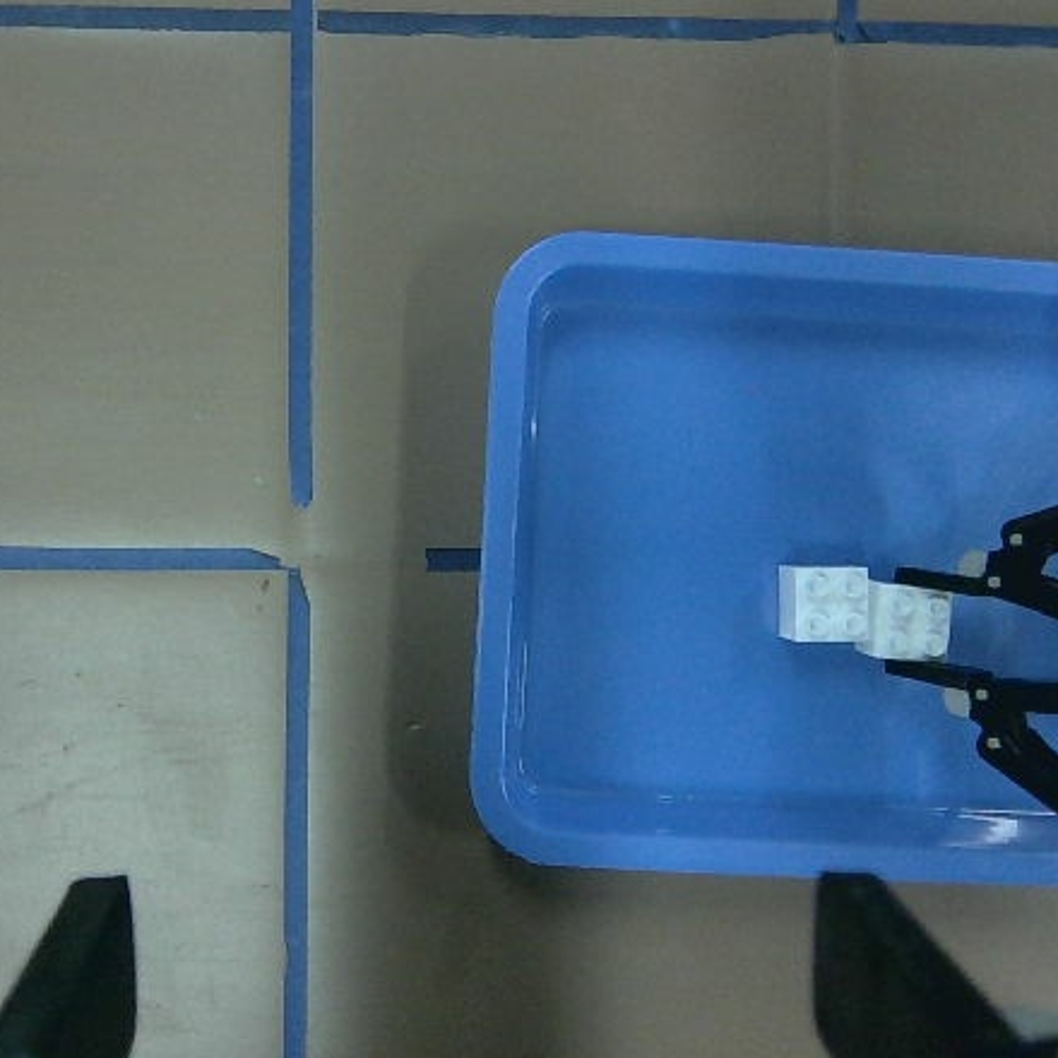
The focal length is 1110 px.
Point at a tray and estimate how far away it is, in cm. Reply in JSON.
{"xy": [580, 623], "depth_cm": 49.7}
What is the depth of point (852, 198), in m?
0.503
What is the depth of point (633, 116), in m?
0.501
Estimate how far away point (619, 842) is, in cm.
46.6
